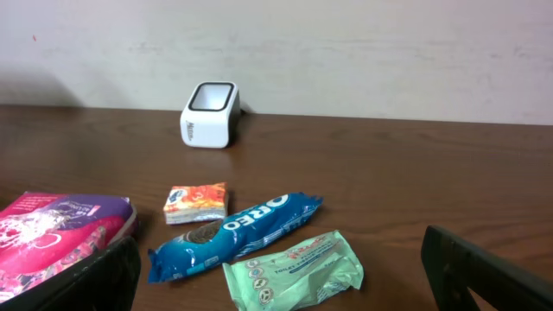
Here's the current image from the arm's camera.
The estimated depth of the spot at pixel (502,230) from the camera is 12.4 inches.
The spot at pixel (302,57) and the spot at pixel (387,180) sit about 11.6 inches from each other.
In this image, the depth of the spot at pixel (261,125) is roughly 22.7 inches.
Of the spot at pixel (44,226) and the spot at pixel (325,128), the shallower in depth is the spot at pixel (44,226).
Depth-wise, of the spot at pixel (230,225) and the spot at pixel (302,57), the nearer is the spot at pixel (230,225).
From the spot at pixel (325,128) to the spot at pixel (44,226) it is 17.7 inches.
